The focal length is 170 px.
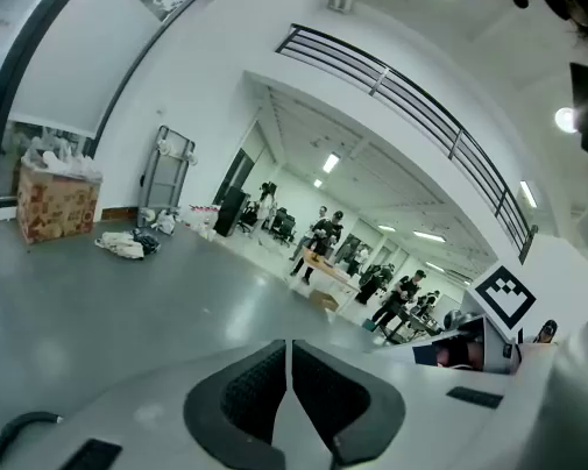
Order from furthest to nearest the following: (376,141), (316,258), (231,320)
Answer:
(316,258)
(376,141)
(231,320)

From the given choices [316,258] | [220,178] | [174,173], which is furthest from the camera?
[220,178]

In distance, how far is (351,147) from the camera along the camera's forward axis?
3.17 metres

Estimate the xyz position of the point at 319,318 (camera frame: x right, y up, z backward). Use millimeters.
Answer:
(321, -1012, -1998)

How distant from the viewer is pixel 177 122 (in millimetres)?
1569

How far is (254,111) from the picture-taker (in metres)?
2.94

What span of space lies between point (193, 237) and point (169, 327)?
1562 millimetres

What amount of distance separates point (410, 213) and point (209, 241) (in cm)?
477.8

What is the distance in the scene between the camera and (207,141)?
2.27 meters

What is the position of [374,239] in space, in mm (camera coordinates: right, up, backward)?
(2905, -108, -6127)

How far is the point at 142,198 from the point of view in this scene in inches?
59.51

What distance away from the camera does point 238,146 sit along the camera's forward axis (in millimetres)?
3198

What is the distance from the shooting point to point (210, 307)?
1170 millimetres

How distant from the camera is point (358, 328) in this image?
2.30m

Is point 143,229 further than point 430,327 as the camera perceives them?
No

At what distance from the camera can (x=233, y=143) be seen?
9.777ft

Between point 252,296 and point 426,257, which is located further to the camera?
point 426,257

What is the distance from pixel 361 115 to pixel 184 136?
85.36 inches

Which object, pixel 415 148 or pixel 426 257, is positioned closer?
pixel 415 148

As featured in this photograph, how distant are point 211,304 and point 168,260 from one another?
0.62 m

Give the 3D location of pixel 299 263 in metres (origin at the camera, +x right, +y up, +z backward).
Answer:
(0.134, -0.637, -3.905)

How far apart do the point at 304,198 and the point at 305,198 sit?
0.126 feet

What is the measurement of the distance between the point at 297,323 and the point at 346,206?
16.027ft
